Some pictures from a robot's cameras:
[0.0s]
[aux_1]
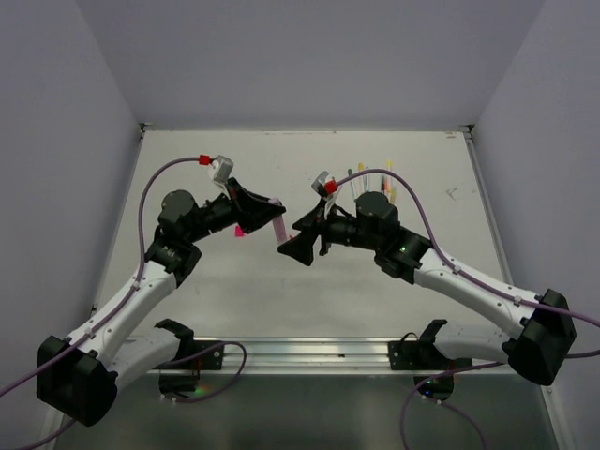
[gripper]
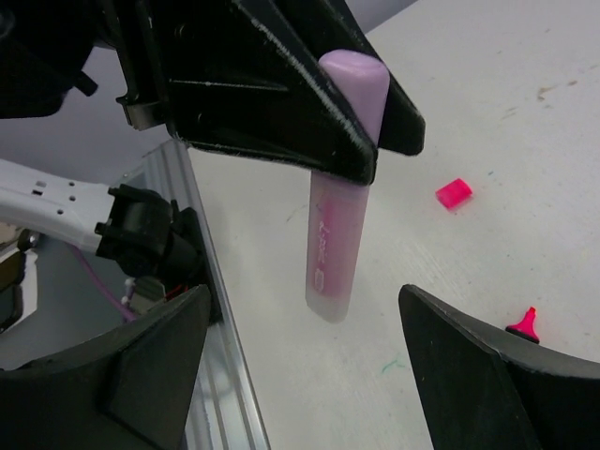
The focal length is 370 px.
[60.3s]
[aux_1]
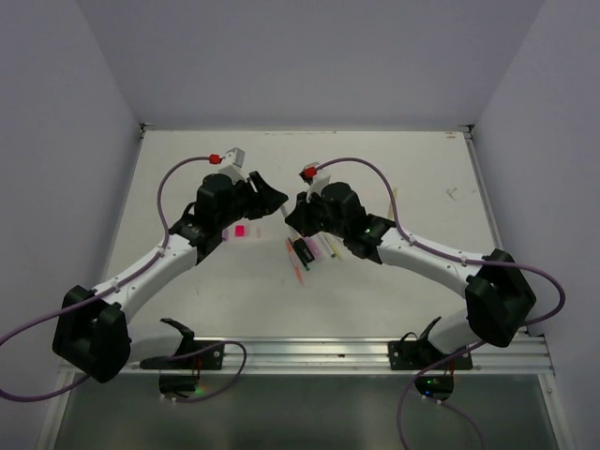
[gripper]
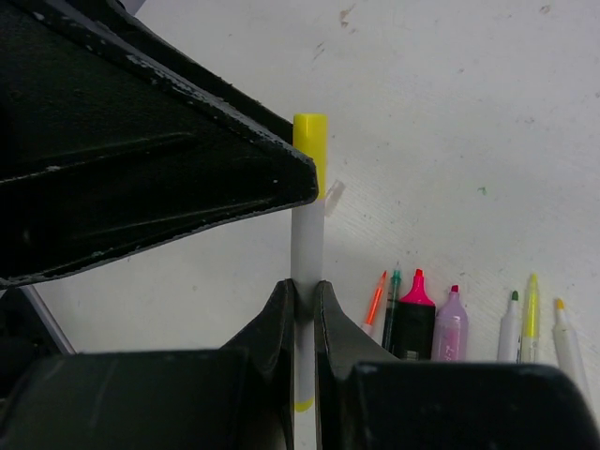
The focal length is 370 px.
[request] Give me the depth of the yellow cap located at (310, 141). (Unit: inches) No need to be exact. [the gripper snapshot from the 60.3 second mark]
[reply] 5 inches.
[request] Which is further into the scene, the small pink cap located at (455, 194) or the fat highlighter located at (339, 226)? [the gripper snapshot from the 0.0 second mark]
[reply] The small pink cap.
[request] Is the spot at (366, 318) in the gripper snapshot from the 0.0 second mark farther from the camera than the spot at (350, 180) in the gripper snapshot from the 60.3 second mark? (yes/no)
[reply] Yes.
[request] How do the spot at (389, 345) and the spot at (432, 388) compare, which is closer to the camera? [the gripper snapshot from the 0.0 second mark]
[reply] The spot at (432, 388).
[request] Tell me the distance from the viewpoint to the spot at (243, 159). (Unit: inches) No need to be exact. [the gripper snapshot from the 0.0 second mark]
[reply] 23 inches.
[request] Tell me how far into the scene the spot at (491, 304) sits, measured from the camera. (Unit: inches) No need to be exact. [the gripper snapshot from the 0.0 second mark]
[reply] 14 inches.
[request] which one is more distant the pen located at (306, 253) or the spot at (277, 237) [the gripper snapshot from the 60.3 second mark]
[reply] The spot at (277, 237).
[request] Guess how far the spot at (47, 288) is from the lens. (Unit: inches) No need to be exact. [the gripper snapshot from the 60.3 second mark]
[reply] 17 inches.
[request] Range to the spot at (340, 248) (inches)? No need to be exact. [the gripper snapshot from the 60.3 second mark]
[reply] 13 inches.
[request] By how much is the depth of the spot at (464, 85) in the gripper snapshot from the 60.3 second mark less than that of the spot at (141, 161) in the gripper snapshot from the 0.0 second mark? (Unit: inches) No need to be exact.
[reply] 15 inches.
